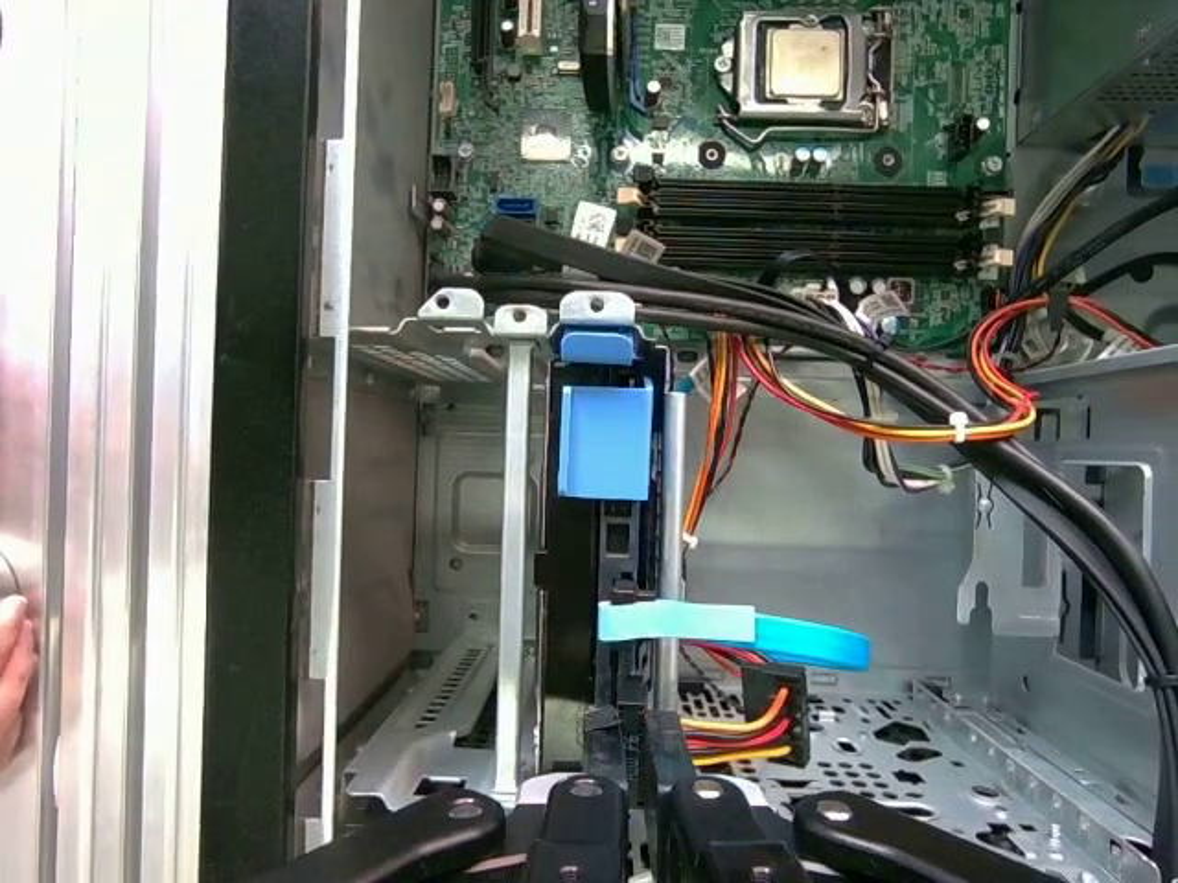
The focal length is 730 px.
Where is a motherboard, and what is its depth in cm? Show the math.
Location: (705, 137)
Endpoints: (432, 163), (1003, 175)
Apparent span = sqrt((1003 - 432)^2 + (175 - 163)^2) = 571 px
Real span: about 24.2 cm
Distance from the camera = focal length * real span / apparent span = 730 * 24.2 / 571 = 30.9 cm
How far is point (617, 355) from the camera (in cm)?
16.7
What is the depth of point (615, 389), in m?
0.170
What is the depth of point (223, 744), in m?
0.155
